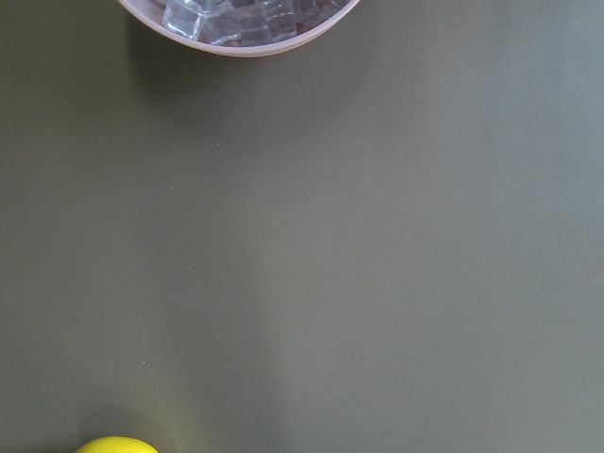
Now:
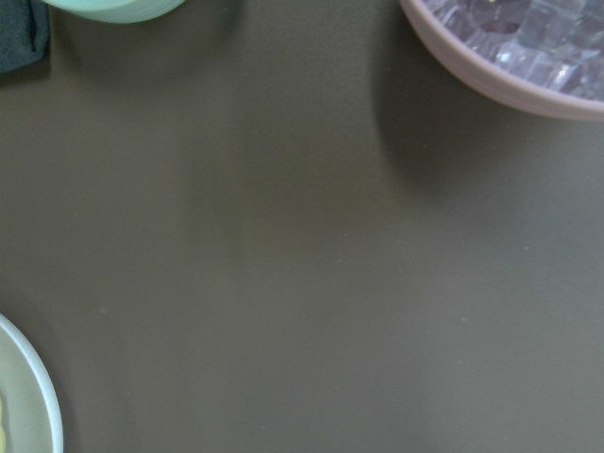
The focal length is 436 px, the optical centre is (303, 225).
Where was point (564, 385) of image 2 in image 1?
[246, 239]
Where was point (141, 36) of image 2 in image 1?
out of view
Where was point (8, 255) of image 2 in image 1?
out of view
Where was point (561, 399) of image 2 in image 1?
[242, 248]
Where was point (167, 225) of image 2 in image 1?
out of view
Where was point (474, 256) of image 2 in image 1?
[195, 142]
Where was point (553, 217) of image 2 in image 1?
[252, 121]
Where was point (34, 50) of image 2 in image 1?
out of view
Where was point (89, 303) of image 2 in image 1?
out of view
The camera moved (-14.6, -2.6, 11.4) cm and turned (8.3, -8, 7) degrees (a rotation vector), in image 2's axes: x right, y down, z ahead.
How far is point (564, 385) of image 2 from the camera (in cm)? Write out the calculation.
Same point in image 1: (246, 239)
Lens distortion: small
With the camera's turn undone = (246, 239) rotated by (-8.3, 8, -7) degrees = (313, 306)
Disparity in x = 313 - 564 = -251 px
Pixels from centre = 313 - 303 = 10 px
Depth = (focal length * move right - pixels from centre * move ahead) / disparity = (436 * (-14.6) - 10 * 11.4) / (-251) = (-6365.6 - 114) / (-251) = -6479.6 / (-251) = 25.8 cm
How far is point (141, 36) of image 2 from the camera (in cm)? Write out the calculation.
Same point in image 1: out of view, so can't triangulate
Depth by eye: about 29.5 cm
